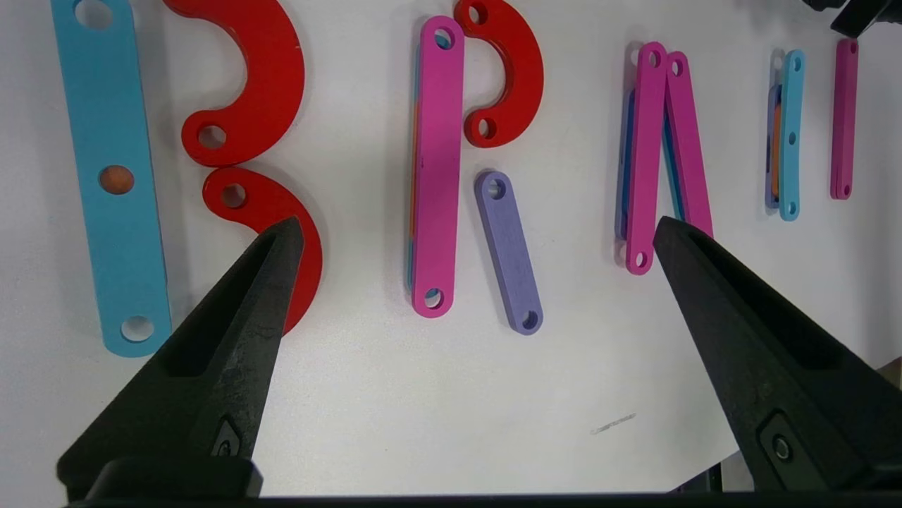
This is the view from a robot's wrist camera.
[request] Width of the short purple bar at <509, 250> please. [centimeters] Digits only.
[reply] 2.0
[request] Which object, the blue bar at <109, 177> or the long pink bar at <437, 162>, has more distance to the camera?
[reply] long pink bar
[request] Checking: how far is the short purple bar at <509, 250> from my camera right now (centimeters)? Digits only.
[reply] 22.6
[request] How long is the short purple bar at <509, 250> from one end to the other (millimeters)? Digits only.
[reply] 88
